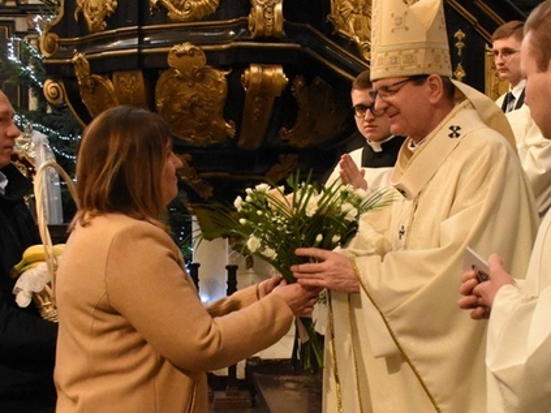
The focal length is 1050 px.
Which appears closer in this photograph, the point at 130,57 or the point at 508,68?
the point at 508,68

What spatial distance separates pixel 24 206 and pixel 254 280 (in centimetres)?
399

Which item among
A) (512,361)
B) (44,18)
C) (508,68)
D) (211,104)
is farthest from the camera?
(44,18)

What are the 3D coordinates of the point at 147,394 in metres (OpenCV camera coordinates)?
(-0.28, 0.42, 2.33)

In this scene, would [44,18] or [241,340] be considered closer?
[241,340]

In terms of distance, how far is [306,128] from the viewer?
5.48 meters

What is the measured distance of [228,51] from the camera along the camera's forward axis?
16.2 feet

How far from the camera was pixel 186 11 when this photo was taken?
506 cm

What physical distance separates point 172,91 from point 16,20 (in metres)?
14.2

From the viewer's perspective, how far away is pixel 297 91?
527 cm

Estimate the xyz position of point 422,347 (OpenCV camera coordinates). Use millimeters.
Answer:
(392, 375, 2785)

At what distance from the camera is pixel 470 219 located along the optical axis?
2.77m

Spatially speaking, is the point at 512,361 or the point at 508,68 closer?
the point at 512,361

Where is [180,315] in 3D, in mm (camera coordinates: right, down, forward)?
(-208, 240, 2294)

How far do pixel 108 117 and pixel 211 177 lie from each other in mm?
3683

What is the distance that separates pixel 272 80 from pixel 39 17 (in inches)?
464

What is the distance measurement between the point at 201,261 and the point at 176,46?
8.18 ft

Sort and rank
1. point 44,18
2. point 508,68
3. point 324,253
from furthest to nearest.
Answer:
point 44,18 > point 508,68 > point 324,253

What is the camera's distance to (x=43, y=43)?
18.5 ft

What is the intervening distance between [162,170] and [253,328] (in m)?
0.44

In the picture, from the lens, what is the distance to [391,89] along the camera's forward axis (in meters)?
2.99

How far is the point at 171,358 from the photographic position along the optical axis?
2.32m

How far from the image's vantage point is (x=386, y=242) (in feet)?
10.1
